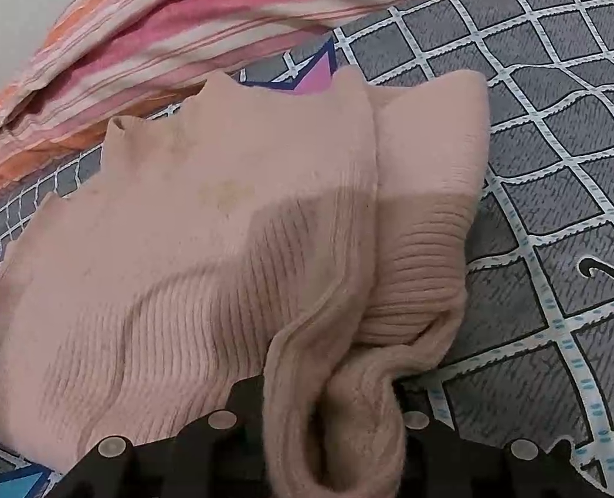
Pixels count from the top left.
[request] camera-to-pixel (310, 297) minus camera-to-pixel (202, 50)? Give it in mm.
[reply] -170
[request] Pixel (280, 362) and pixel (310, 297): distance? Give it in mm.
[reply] 24
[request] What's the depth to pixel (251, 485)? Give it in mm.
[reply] 65
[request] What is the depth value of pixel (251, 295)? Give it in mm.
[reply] 119
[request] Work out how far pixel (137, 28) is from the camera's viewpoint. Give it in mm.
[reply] 268
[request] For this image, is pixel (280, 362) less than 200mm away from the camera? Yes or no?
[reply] Yes.
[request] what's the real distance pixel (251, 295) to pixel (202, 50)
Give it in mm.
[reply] 256
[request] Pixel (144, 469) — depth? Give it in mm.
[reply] 66
